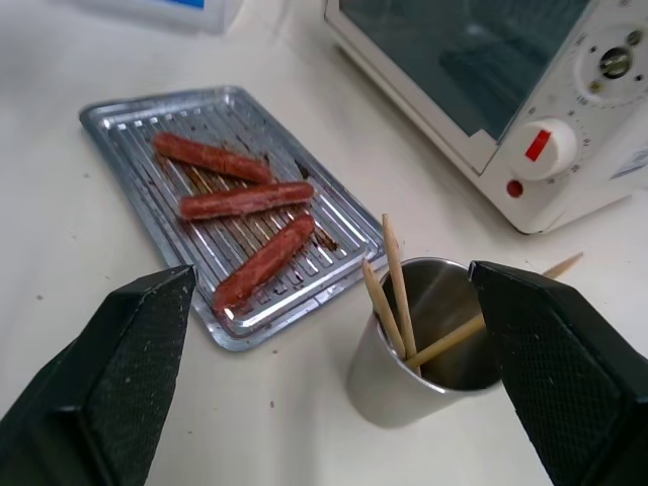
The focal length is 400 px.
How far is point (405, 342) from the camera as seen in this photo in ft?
0.581

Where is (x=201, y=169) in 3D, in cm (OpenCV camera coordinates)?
(-8.9, -5.5, 30.5)

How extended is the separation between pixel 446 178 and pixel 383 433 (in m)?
0.234

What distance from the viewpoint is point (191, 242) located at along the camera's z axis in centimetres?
26.1

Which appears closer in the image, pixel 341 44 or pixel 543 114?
pixel 543 114

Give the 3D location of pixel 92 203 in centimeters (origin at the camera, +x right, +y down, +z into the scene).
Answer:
(-15.4, -2.6, 27.0)

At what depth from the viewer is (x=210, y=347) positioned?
22.7cm

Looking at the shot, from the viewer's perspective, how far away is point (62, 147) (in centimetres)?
29.7

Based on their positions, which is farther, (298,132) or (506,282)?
(298,132)

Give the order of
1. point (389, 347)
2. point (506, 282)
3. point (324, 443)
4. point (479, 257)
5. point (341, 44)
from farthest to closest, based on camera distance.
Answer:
point (341, 44), point (479, 257), point (324, 443), point (389, 347), point (506, 282)

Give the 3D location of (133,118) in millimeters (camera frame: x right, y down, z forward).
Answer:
(-150, -99, 322)

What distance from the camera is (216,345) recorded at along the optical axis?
0.228m

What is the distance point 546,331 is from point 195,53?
44.3cm

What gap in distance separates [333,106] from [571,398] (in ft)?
1.236

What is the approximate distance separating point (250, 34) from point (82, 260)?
13.60 inches

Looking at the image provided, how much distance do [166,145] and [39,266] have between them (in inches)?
4.63

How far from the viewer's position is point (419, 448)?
21.8 centimetres

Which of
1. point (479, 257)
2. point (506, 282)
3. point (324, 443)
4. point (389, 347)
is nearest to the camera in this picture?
point (506, 282)

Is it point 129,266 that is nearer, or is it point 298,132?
point 129,266

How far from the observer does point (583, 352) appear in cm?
6.2

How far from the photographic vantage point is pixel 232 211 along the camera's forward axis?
276 mm

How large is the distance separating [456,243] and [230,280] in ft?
0.594

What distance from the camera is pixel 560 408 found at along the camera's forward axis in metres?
0.067
